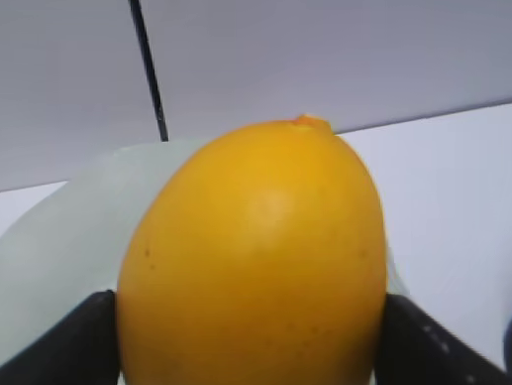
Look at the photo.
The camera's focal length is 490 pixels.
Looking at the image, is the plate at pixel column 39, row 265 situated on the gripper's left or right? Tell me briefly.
Confirmed: left.
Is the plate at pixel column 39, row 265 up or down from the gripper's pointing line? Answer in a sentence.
For pointing at the plate at pixel column 39, row 265, the required vertical shift in gripper coordinates is down.
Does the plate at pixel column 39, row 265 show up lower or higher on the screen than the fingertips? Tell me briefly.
The plate at pixel column 39, row 265 is higher in the 2D image.
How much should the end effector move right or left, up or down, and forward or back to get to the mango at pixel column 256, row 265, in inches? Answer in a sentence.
It's 0.0 inches right, 1.3 inches up and 0.9 inches back.
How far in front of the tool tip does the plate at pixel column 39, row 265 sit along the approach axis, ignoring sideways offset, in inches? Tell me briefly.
Estimated 4.8 inches.
